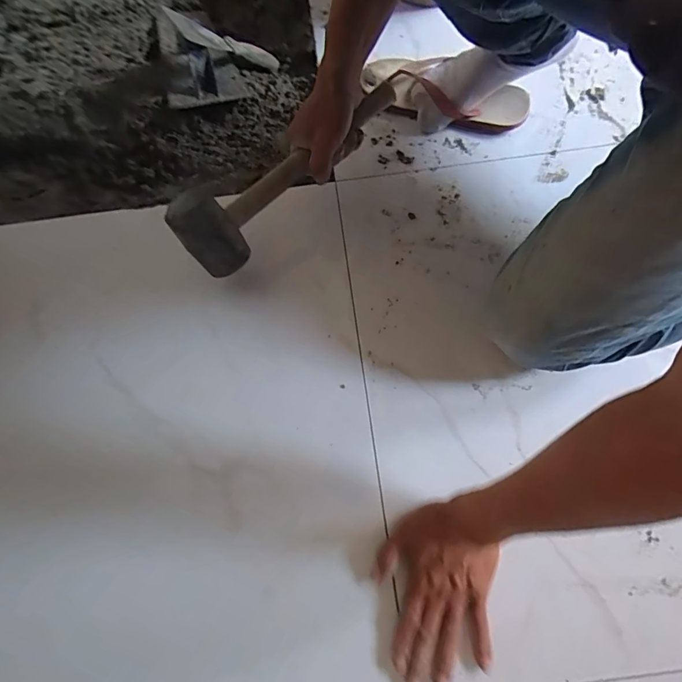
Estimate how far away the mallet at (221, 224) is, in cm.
48.2
